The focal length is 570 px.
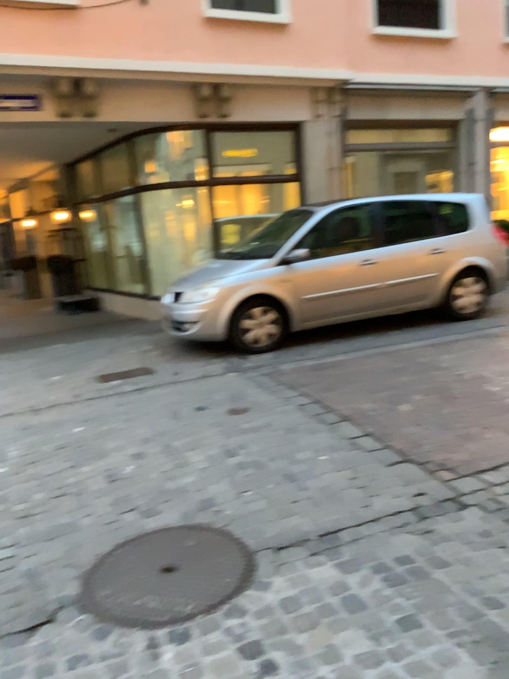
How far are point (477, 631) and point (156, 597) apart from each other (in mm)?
1164

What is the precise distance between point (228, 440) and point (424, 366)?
2049 millimetres

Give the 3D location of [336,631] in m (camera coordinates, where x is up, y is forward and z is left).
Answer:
(-1.01, 1.92, -0.28)

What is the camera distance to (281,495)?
2914 mm

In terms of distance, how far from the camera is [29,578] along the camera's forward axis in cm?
239

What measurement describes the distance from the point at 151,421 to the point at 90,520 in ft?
4.39

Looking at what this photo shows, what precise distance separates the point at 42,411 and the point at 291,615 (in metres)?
3.16

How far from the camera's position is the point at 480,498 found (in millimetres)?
2742

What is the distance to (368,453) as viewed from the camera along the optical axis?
132 inches

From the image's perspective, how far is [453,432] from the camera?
3514 millimetres

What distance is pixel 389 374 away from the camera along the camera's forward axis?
475 cm

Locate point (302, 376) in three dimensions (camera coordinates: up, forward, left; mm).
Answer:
(-386, 4914, -423)

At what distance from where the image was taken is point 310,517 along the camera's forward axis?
270cm

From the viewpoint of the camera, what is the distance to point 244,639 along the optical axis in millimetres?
1920

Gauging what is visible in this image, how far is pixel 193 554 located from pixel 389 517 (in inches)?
36.3

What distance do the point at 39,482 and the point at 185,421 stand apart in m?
1.12

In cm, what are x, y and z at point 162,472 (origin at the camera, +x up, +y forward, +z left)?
(-81, 328, 53)

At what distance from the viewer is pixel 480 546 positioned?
2348mm
